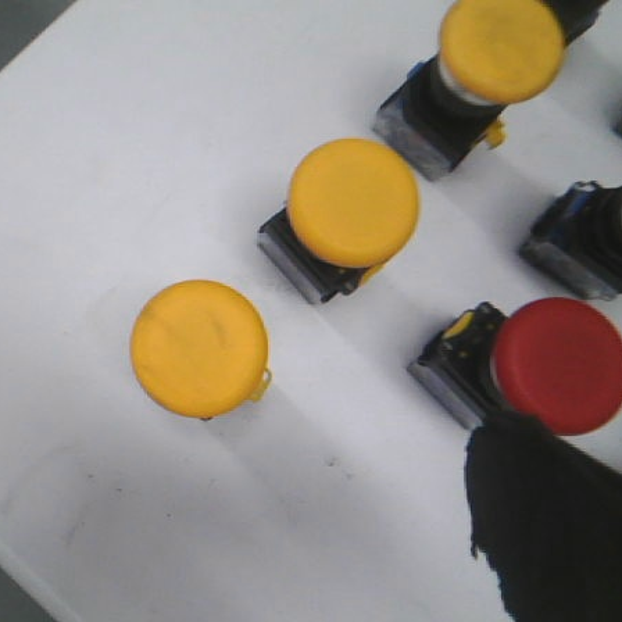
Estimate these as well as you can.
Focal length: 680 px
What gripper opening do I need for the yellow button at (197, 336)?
I'd put it at 37 mm.

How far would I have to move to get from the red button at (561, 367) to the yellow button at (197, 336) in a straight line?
My estimate is 101 mm.

